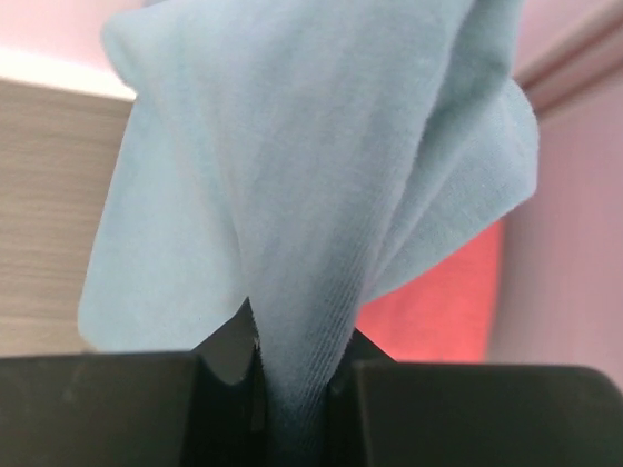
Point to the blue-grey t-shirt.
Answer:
(312, 172)

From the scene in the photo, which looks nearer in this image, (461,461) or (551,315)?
(461,461)

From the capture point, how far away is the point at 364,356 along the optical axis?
8.3 centimetres

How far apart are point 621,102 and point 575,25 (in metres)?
0.05

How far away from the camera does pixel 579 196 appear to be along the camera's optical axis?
283 mm

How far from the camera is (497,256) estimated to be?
32.3cm

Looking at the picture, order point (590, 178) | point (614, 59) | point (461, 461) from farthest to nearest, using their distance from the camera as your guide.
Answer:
point (590, 178) → point (614, 59) → point (461, 461)

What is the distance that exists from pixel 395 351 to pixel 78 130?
32.1cm

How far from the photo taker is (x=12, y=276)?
0.35 m

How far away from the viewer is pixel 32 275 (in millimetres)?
353

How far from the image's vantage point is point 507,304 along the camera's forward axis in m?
0.34

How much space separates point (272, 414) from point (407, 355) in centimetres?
24.6

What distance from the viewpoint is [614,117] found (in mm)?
263

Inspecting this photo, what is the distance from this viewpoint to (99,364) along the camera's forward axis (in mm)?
34

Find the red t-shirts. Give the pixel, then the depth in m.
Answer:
[445,296], 0.312 m

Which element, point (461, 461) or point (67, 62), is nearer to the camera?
point (461, 461)

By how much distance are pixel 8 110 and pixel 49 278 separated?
149mm

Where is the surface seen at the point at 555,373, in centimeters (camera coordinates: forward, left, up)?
(3.5, -1.9, -1.1)

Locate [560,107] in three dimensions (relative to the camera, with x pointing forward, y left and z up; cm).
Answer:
(30.1, -17.0, 8.6)
